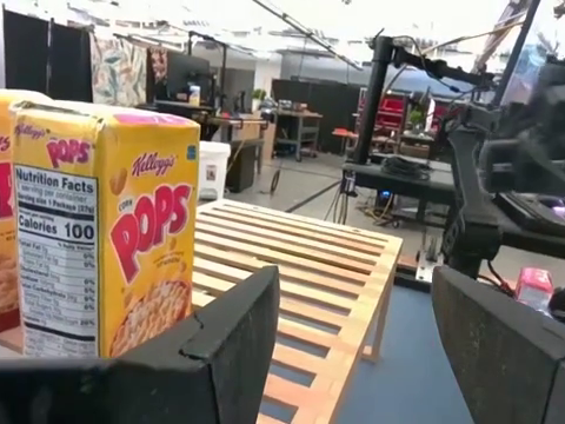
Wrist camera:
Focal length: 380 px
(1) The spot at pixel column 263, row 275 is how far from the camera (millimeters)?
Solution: 99 millimeters
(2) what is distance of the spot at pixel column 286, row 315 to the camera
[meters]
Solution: 0.269 meters
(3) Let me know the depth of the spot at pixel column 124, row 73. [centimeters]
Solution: 578.7 centimeters
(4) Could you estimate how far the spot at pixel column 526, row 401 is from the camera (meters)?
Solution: 0.061 meters
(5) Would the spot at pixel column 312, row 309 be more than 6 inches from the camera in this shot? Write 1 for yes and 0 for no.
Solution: 1
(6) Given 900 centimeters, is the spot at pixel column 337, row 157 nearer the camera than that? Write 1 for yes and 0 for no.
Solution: 1
